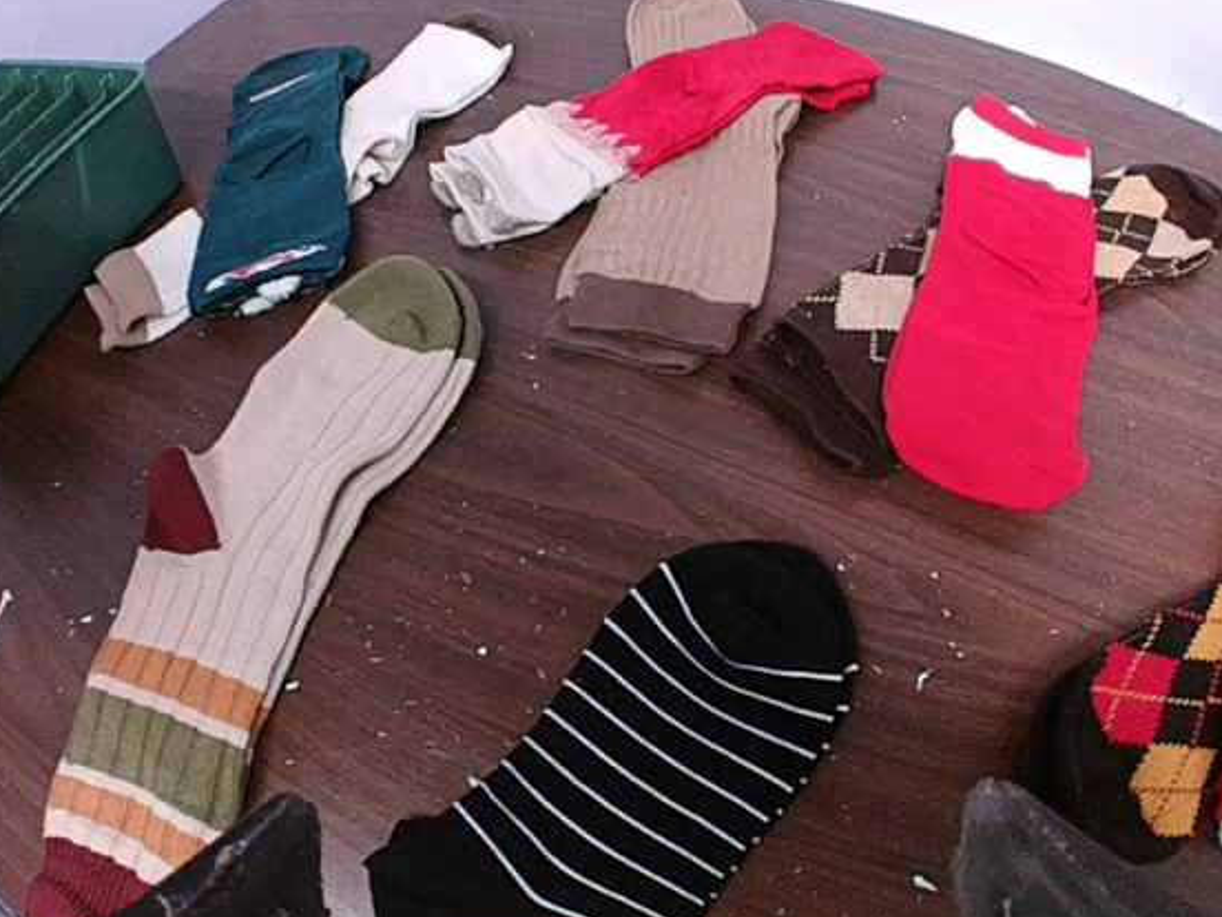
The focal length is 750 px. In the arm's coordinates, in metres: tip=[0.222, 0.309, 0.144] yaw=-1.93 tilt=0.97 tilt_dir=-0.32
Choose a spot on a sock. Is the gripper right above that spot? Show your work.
Sock: at (585, 858)
Spot straight below the gripper: (670, 858)
Offset right in the picture ≈ -0.026 m
Offset up in the picture ≈ 0.000 m
Picture right, in the arm's axes = (cos(yaw), sin(yaw)) = (cos(-1.93), sin(-1.93)) = (-0.352, -0.936)
Picture up, in the arm's axes = (-sin(yaw), cos(yaw)) = (0.936, -0.352)
Move = offset right * picture right + offset up * picture up = -0.026 * (-0.352, -0.936) + 0.000 * (0.936, -0.352) = (0.009, 0.024) m
Goal = tip + move = (0.222, 0.309) + (0.009, 0.024) = (0.231, 0.333) m
Length of the move = sqrt(0.009^2 + 0.024^2) = 0.026 m
Lined up (within 0.02 m)? 0.026 >= 0.02, so no
